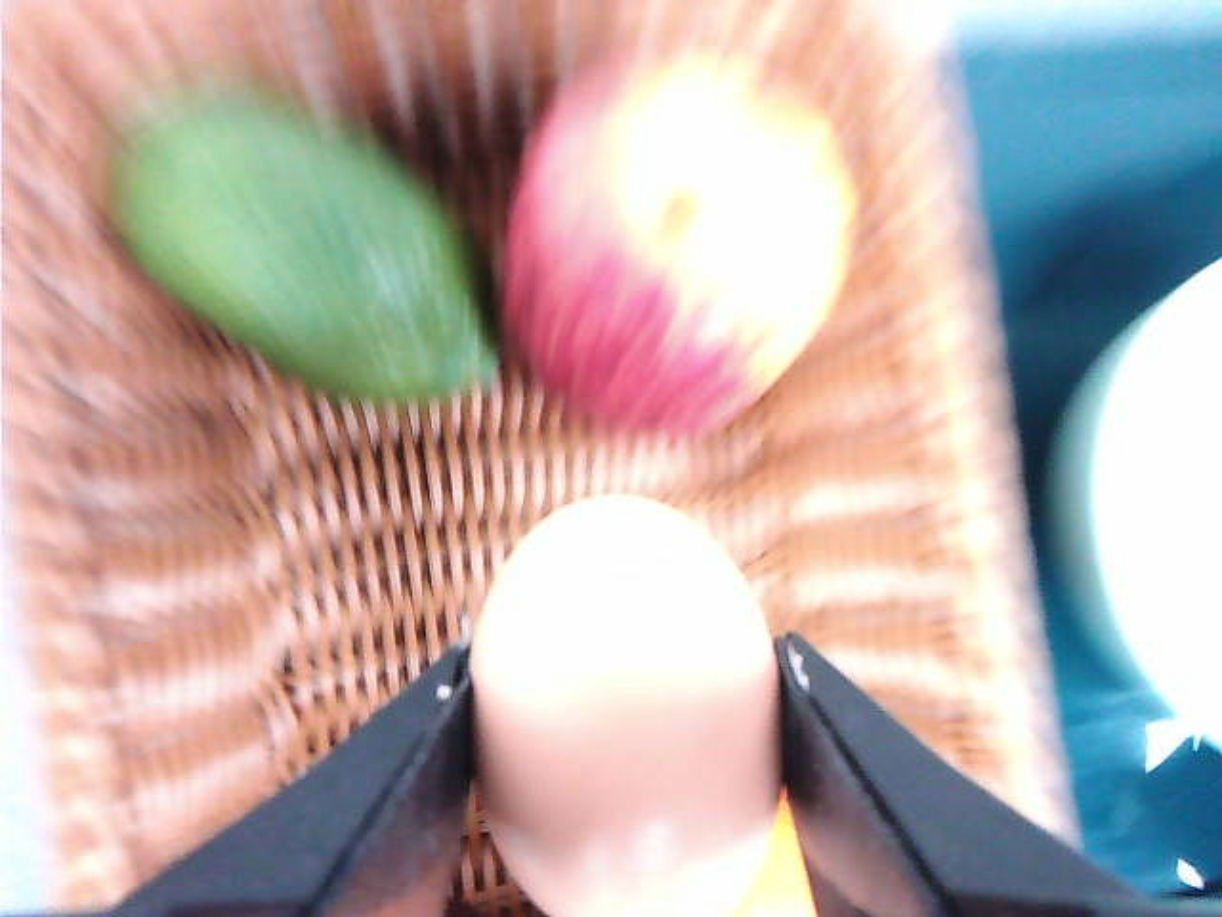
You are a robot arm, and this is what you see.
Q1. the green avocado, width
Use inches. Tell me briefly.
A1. The green avocado has a width of 1.9 in.

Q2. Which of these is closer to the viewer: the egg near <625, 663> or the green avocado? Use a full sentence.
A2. From the camera's viewpoint, the closer of the egg near <625, 663> and the green avocado is the egg.

